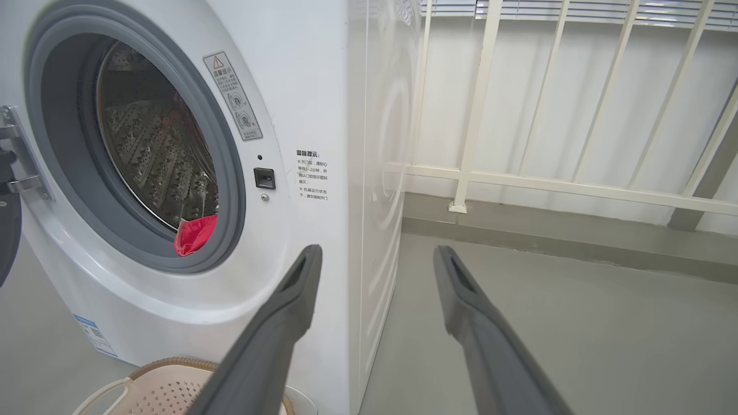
Looking through the camera, the white railing at (519, 179) is about 103.0 centimetres away.
When the spot at (353, 350) and the spot at (68, 321) are compared by camera distance, the farther is the spot at (68, 321).
Checking the spot at (524, 223) against the spot at (167, 350), the one with less depth is the spot at (167, 350).
